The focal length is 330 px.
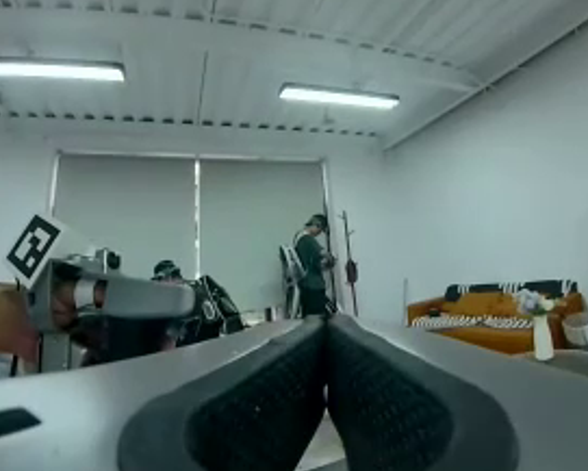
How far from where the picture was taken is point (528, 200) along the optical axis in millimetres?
2719

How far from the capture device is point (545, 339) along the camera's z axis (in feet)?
4.755

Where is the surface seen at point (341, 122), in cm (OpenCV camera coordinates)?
(64.2, -151.6, 420.7)

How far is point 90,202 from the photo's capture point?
3.730m

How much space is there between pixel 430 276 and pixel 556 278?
175.4cm

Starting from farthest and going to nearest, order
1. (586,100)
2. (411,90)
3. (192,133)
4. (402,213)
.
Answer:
1. (402,213)
2. (192,133)
3. (411,90)
4. (586,100)

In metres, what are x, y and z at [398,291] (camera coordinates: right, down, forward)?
(1.504, 0.861, 4.740)

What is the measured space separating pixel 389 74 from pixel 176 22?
1.893 meters

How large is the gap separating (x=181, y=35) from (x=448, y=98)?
9.798 feet

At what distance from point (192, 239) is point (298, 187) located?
1586mm

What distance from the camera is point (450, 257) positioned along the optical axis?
12.513 feet

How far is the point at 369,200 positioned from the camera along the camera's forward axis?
474.5cm

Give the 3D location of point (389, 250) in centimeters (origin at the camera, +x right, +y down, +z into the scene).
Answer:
(139.6, 25.2, 476.1)

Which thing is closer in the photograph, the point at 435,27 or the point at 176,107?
the point at 435,27

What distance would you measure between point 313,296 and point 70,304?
377.9 cm

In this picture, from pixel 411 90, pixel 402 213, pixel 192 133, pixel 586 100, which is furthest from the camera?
pixel 402 213

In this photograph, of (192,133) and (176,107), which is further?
(192,133)

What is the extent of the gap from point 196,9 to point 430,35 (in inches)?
77.56

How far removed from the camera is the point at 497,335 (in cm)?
249.2

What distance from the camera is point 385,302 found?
4.671 meters

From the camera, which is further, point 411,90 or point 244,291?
point 244,291

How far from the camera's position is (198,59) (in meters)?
2.584

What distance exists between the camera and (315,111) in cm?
381.8
